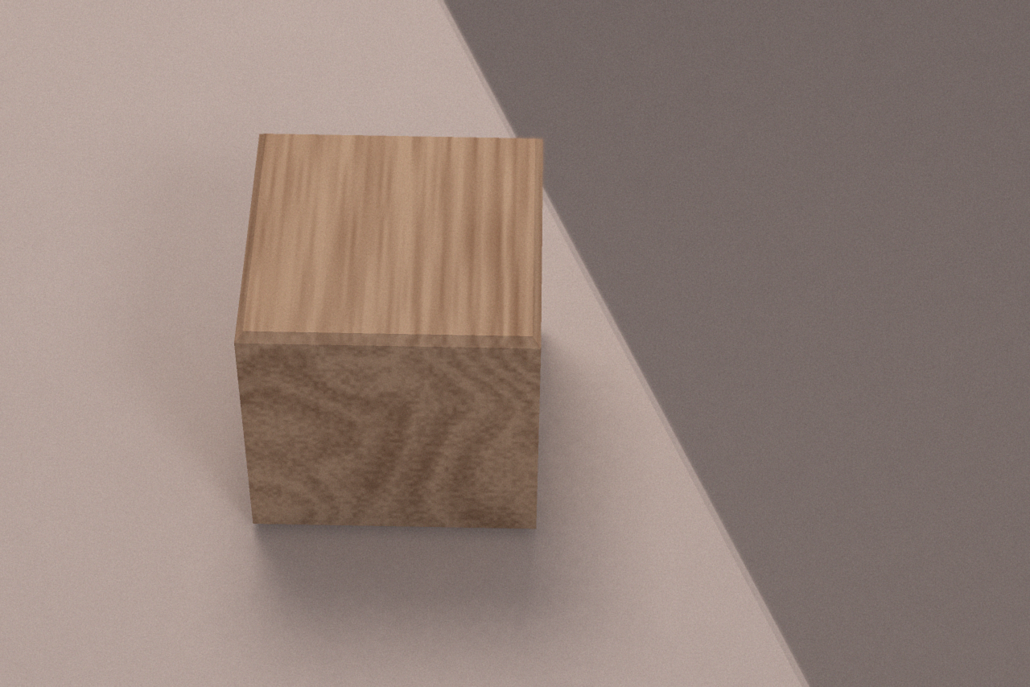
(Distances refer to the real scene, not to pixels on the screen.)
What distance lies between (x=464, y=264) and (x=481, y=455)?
3.3cm

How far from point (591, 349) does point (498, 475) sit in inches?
1.92

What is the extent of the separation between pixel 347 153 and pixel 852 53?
5.081 ft

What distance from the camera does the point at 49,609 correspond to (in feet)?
1.402

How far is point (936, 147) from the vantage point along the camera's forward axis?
1873 millimetres

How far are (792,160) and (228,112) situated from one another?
4.523ft

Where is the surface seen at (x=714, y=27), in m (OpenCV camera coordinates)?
(0.154, -0.243, 1.961)

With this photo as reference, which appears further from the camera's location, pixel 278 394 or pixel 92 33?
pixel 92 33

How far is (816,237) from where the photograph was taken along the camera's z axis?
1808 mm

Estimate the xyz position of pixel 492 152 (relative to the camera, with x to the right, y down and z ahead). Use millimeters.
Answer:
(-4, -32, 433)

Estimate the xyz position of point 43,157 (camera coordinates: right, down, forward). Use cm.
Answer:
(-9.3, -3.7, 50.1)

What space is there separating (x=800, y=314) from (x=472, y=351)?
1368mm

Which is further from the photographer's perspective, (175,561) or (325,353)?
(175,561)

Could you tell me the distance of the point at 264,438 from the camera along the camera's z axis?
1.383ft

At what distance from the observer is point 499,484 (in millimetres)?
429

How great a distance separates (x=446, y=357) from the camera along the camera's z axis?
406 mm

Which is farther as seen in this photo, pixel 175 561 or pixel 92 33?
pixel 92 33

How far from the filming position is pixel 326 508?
1.427ft

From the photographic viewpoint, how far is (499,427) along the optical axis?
419mm

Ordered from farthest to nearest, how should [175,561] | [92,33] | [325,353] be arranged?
1. [92,33]
2. [175,561]
3. [325,353]

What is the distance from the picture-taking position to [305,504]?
1.425 feet

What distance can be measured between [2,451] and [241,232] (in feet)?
0.220

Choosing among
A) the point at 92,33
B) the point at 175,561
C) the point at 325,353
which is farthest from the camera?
the point at 92,33
